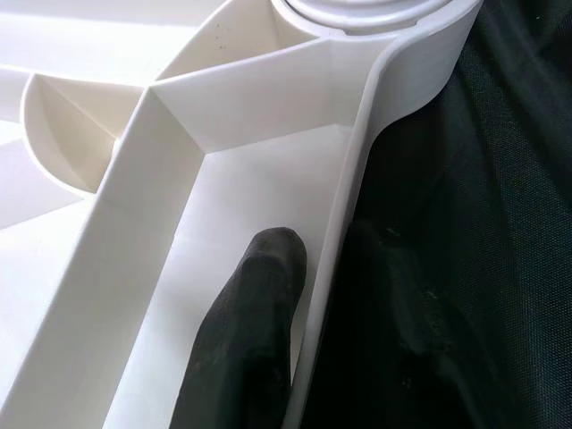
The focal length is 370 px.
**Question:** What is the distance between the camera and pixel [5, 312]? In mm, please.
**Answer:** 135 mm.

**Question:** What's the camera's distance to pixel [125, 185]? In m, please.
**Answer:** 0.104 m.

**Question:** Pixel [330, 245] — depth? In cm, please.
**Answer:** 7.2 cm.

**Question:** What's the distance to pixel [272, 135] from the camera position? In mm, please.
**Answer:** 132 mm.

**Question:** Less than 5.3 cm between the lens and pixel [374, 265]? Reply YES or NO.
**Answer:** NO.

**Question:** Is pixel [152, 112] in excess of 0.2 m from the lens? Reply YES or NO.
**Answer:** NO.

